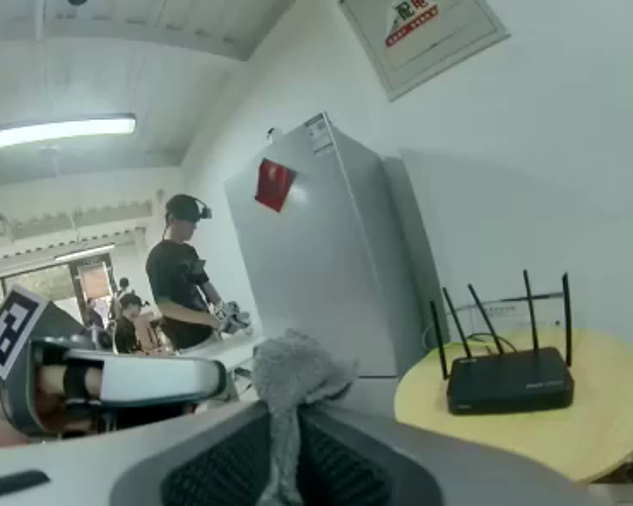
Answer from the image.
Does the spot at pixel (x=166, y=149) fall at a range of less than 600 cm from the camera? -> yes
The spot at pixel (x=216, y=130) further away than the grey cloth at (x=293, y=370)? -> yes
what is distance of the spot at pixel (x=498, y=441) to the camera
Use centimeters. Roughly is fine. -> 34 cm
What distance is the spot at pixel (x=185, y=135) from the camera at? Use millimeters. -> 2822 mm
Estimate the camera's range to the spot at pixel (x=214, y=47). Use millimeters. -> 1728 mm
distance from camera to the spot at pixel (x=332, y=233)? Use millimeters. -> 822 mm
